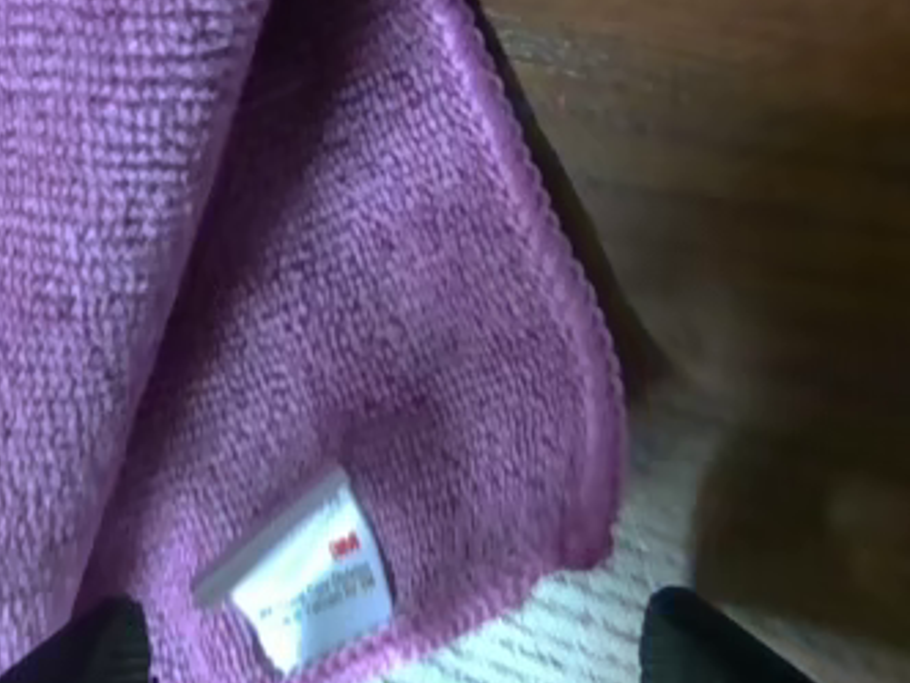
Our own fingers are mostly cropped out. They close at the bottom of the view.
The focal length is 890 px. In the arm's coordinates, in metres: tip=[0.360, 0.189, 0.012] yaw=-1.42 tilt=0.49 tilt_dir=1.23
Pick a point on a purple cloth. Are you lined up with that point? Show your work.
Purple cloth: pixel (179, 270)
Spot straight below the gripper: (426, 608)
Offset right in the image ≈ -0.029 m
Offset up in the image ≈ 0.040 m
Image right, in the arm's axes = (cos(yaw), sin(yaw)) = (cos(-1.42), sin(-1.42)) = (0.150, -0.989)
Image up, in the arm's axes = (-sin(yaw), cos(yaw)) = (0.989, 0.150)
Move = offset right × image right + offset up × image up = -0.029 × (0.150, -0.989) + 0.040 × (0.989, 0.150) = (0.035, 0.035) m
Target = tip + move = (0.360, 0.189) + (0.035, 0.035) = (0.395, 0.224) m
Distance to move = √(0.035² + 0.035²) = 0.049 m
Lined up (within 0.02 m)? 0.049 ≥ 0.02, so no
